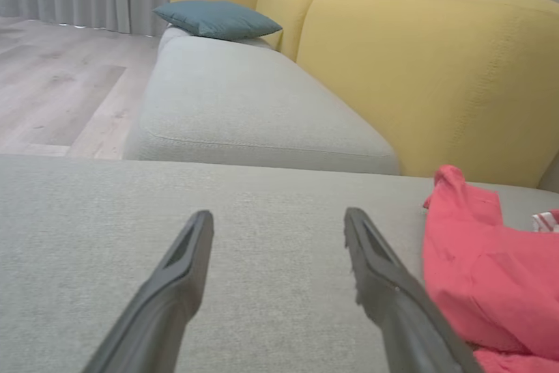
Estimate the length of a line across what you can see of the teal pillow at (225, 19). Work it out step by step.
Physical size ~ 65.2 cm
Edge pixels: (154, 9), (281, 28)
Apparent size = sqrt((281 - 154)**2 + (28 - 9)**2) = 128 px
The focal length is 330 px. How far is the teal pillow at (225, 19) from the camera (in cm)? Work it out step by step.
Depth = focal length * physical size / apparent size = 330 * 65.2 / 128 = 168.1 cm
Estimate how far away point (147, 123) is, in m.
0.613
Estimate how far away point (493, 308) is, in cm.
21.7
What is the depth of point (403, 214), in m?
0.392
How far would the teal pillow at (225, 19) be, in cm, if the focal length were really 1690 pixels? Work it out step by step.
Depth = focal length * physical size / apparent size = 1690 * 65.2 / 128 = 860.8 cm
